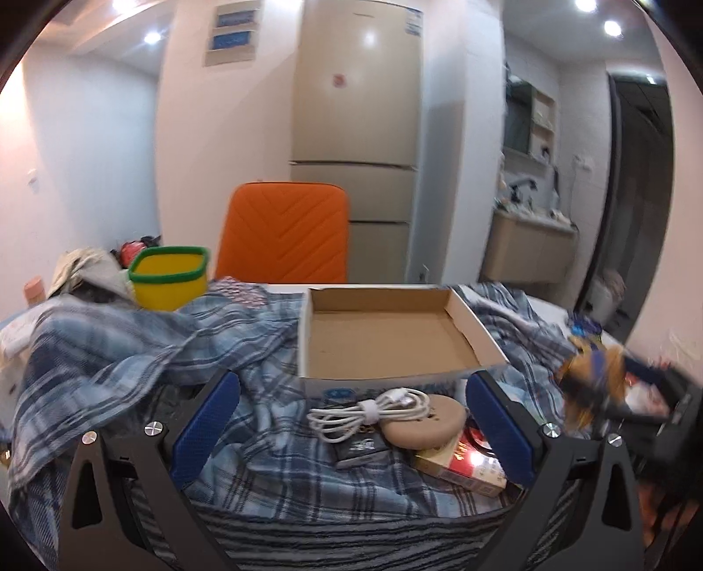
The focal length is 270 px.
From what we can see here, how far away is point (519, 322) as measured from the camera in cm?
38.2

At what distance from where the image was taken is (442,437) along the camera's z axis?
19.8cm

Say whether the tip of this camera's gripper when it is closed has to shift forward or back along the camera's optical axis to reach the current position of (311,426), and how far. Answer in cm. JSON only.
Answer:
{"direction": "forward", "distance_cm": 8.8}

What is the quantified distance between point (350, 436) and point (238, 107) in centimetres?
166.6

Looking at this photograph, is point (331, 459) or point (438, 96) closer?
point (331, 459)

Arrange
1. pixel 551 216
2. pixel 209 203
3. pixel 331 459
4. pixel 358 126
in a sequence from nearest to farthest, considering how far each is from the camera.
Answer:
pixel 331 459, pixel 358 126, pixel 209 203, pixel 551 216

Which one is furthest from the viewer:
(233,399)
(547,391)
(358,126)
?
(358,126)

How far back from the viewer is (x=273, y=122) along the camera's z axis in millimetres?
1269

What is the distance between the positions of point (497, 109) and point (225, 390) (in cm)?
153.2

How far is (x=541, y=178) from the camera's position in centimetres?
159.0

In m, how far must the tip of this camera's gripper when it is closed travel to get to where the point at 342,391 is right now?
0.144

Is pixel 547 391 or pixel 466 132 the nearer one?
pixel 547 391

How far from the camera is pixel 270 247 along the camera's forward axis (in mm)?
688

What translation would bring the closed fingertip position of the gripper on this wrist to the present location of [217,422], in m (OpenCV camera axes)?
(-0.050, 0.014, -0.046)

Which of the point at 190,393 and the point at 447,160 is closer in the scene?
the point at 190,393

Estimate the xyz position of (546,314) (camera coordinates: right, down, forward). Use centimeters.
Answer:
(42.3, 4.6, 47.0)

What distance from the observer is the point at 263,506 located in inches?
6.29

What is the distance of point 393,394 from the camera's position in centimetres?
24.3

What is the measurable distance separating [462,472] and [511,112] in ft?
6.810

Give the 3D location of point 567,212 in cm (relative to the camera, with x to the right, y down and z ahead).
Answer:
(167.7, -62.6, 151.3)

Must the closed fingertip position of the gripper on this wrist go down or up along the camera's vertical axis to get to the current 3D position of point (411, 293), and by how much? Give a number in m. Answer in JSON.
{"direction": "up", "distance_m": 0.034}

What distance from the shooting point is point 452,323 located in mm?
417

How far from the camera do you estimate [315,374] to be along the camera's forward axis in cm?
30.9

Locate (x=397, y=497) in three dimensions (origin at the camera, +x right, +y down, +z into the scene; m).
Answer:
(0.038, 0.163, 0.168)

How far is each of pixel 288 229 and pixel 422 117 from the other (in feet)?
4.297

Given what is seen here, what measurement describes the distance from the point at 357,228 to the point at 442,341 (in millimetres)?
828

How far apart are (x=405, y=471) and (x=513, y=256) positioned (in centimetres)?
153.0
